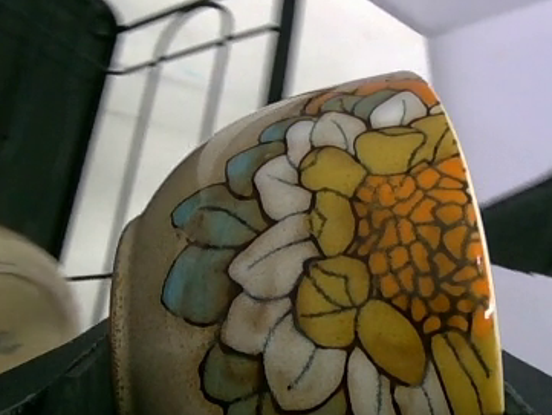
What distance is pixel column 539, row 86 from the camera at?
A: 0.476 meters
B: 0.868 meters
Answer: B
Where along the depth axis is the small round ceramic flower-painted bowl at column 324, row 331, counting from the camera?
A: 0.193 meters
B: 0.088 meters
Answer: B
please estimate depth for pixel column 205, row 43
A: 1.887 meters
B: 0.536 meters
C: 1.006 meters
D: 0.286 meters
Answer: B
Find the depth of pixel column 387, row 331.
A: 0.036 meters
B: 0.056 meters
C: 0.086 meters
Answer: C
